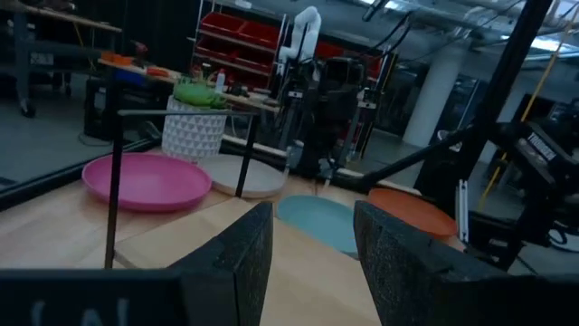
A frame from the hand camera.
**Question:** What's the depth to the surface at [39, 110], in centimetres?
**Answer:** ~334.5 centimetres

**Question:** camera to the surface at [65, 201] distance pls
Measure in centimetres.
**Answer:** ~40.0 centimetres

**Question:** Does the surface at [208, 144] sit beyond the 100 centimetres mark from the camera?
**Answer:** nope

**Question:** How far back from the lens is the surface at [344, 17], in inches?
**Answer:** ~185.7 inches

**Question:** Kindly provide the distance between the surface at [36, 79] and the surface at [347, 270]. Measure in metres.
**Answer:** ~4.885 metres

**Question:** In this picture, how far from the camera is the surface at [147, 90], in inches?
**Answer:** ~121.7 inches

